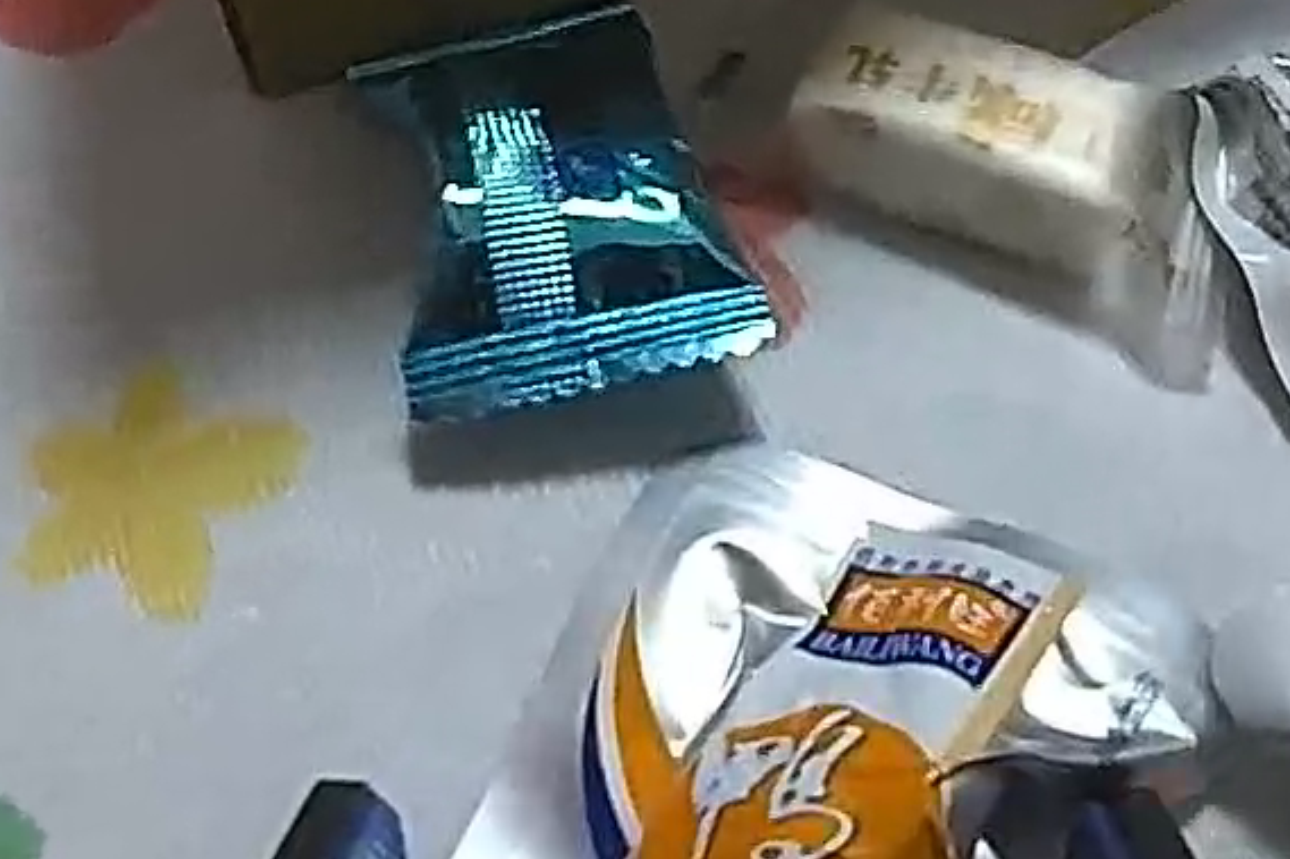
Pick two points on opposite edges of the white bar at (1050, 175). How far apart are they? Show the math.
Real size ≈ 5.2 cm
Edges: (808, 48), (1213, 261)
Size in pixels = sqrt((1213 - 808)^2 + (261 - 48)^2) = 458 px
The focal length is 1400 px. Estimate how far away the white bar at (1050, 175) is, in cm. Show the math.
Distance = focal length * real size / size in pixels = 1400 * 5.2 / 458 = 15.9 cm
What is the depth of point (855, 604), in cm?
12.6
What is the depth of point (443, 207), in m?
0.14
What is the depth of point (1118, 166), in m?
0.15
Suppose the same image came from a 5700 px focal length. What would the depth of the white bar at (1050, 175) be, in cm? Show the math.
Distance = focal length * real size / size in pixels = 5700 * 5.2 / 458 = 64.7 cm
